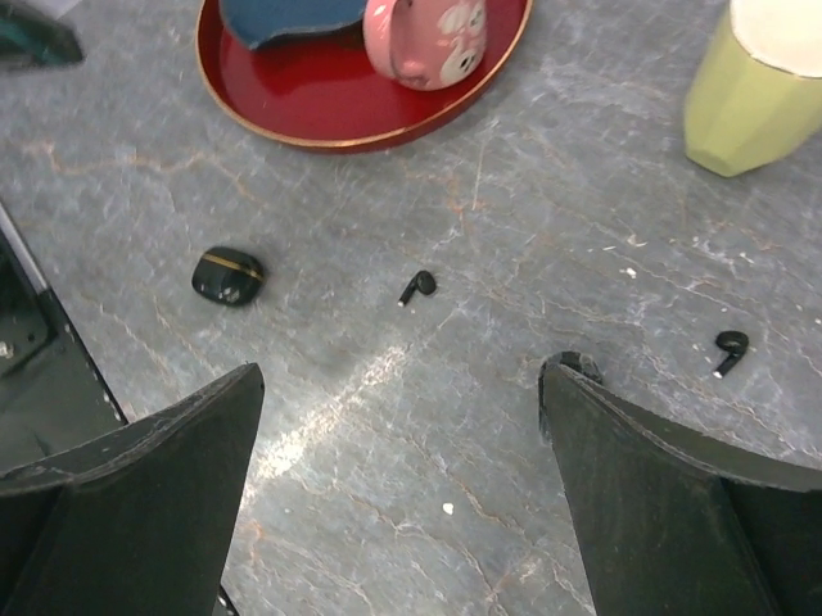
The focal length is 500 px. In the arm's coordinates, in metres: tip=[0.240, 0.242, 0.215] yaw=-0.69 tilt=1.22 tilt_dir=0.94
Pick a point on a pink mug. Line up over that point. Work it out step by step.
Pink mug: pixel (424, 44)
Spot straight below the gripper: (453, 440)
Error right in the picture ≈ -0.004 m
Error up in the picture ≈ 0.274 m
Picture right, in the arm's axes = (cos(yaw), sin(yaw)) = (cos(-0.69), sin(-0.69)) = (0.771, -0.637)
Picture up, in the arm's axes = (-sin(yaw), cos(yaw)) = (0.637, 0.771)
Move = error right × picture right + error up × picture up = -0.004 × (0.771, -0.637) + 0.274 × (0.637, 0.771) = (0.171, 0.214) m
Goal = tip + move = (0.240, 0.242) + (0.171, 0.214) = (0.411, 0.456) m
Length of the move = √(0.171² + 0.214²) = 0.274 m
Lined up before the move (within 0.02 m)? 0.274 ≥ 0.02, so no
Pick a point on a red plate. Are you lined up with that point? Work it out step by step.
Red plate: pixel (310, 93)
Spot straight below the gripper: (453, 440)
Error right in the picture ≈ -0.113 m
Error up in the picture ≈ 0.298 m
Picture right, in the arm's axes = (cos(yaw), sin(yaw)) = (cos(-0.69), sin(-0.69)) = (0.771, -0.637)
Picture up, in the arm's axes = (-sin(yaw), cos(yaw)) = (0.637, 0.771)
Move = error right × picture right + error up × picture up = -0.113 × (0.771, -0.637) + 0.298 × (0.637, 0.771) = (0.103, 0.302) m
Goal = tip + move = (0.240, 0.242) + (0.103, 0.302) = (0.343, 0.544) m
Length of the move = √(0.103² + 0.302²) = 0.319 m
Lined up (within 0.02 m)? 0.319 ≥ 0.02, so no
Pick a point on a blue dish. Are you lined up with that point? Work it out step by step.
Blue dish: pixel (254, 22)
Spot straight below the gripper: (453, 440)
Error right in the picture ≈ -0.156 m
Error up in the picture ≈ 0.354 m
Picture right, in the arm's axes = (cos(yaw), sin(yaw)) = (cos(-0.69), sin(-0.69)) = (0.771, -0.637)
Picture up, in the arm's axes = (-sin(yaw), cos(yaw)) = (0.637, 0.771)
Move = error right × picture right + error up × picture up = -0.156 × (0.771, -0.637) + 0.354 × (0.637, 0.771) = (0.105, 0.372) m
Goal = tip + move = (0.240, 0.242) + (0.105, 0.372) = (0.345, 0.614) m
Length of the move = √(0.105² + 0.372²) = 0.387 m
Lined up (within 0.02 m)? 0.387 ≥ 0.02, so no
